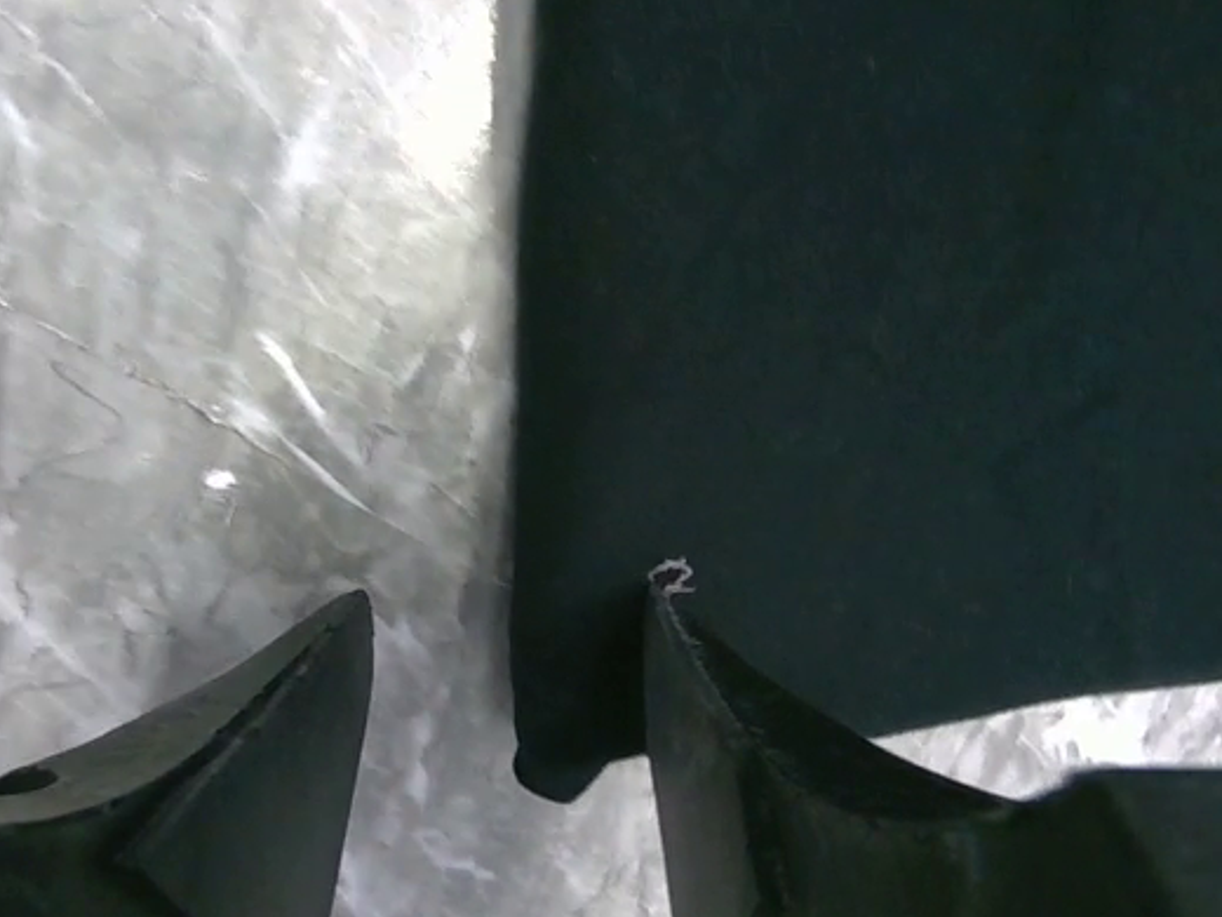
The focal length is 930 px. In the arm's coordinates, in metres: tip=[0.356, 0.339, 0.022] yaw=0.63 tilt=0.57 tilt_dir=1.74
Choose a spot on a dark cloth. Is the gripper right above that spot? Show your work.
Dark cloth: at (896, 226)
Where the gripper would land: (491, 591)
Error right in the image ≈ 0.065 m
Error up in the image ≈ 0.058 m
Image right, in the arm's axes = (cos(yaw), sin(yaw)) = (cos(0.63), sin(0.63)) = (0.808, 0.589)
Image up, in the arm's axes = (-sin(yaw), cos(yaw)) = (-0.589, 0.808)
Move = error right × image right + error up × image up = 0.065 × (0.808, 0.589) + 0.058 × (-0.589, 0.808) = (0.018, 0.085) m
Goal = tip + move = (0.356, 0.339) + (0.018, 0.085) = (0.374, 0.424) m
Distance to move = √(0.018² + 0.085²) = 0.087 m
Lined up (within 0.02 m)? 0.087 ≥ 0.02, so no
